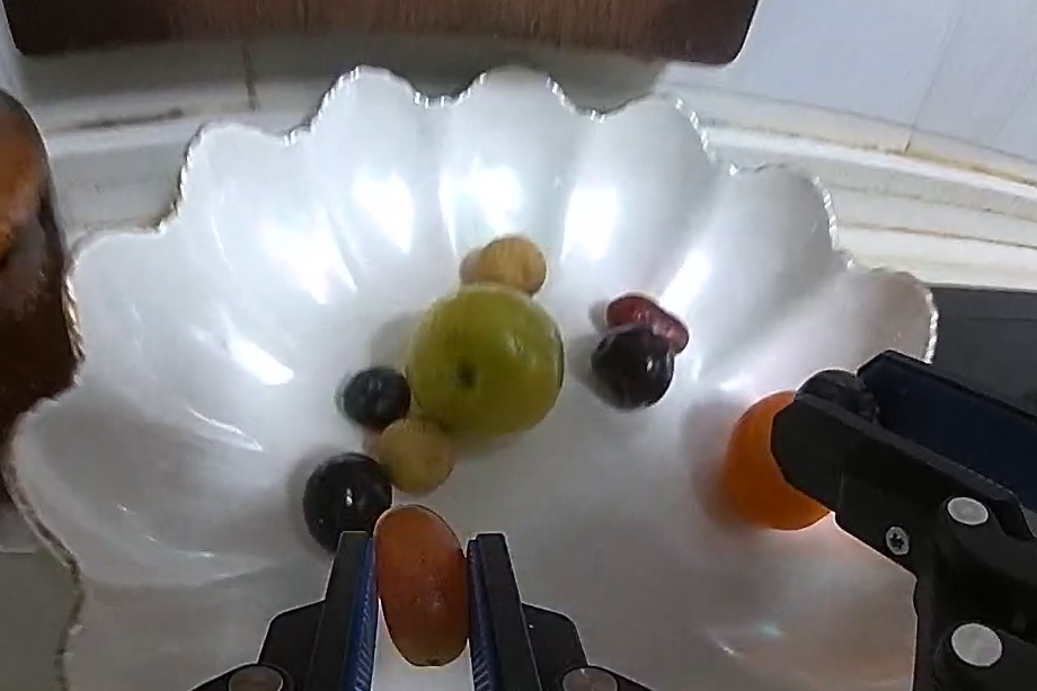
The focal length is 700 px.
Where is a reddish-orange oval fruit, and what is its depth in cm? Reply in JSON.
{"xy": [422, 600], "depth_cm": 11.3}
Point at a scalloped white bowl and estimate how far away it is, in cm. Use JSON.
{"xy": [248, 197], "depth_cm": 22.2}
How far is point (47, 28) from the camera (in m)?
0.194
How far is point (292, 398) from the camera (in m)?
0.228
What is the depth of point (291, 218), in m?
0.234
